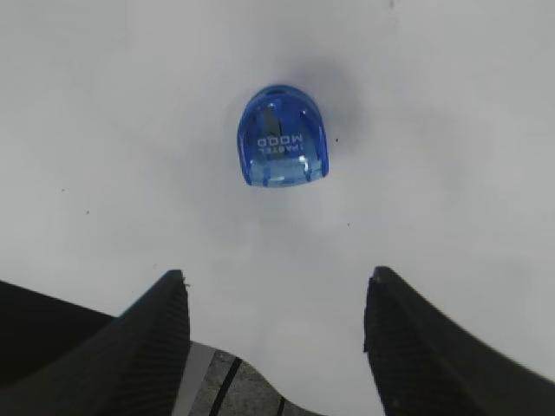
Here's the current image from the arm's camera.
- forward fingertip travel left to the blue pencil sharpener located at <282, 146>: 0.064 m
